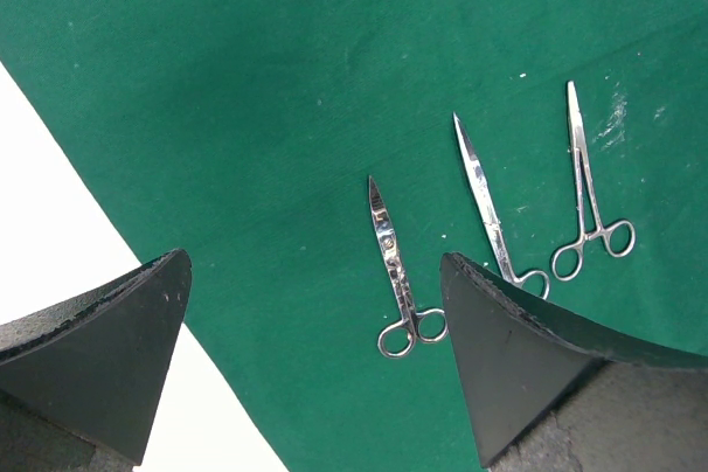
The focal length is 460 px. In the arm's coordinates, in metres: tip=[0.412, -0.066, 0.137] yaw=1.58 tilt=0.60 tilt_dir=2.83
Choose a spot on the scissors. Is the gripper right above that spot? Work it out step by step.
Scissors: at (410, 320)
Going straight down, the gripper lands at: (283, 175)
Error right in the image ≈ 0.083 m
Error up in the image ≈ -0.106 m
Image right, in the arm's axes = (cos(yaw), sin(yaw)) = (cos(1.58), sin(1.58)) = (-0.009, 1.000)
Image up, in the arm's axes = (-sin(yaw), cos(yaw)) = (-1.000, -0.009)
Move = error right × image right + error up × image up = 0.083 × (-0.009, 1.000) + (-0.106) × (-1.000, -0.009) = (0.105, 0.084) m
Target = tip + move = (0.412, -0.066) + (0.105, 0.084) = (0.517, 0.018) m
Distance to move = √(0.105² + 0.084²) = 0.134 m
Lined up (within 0.02 m)? 0.134 ≥ 0.02, so no
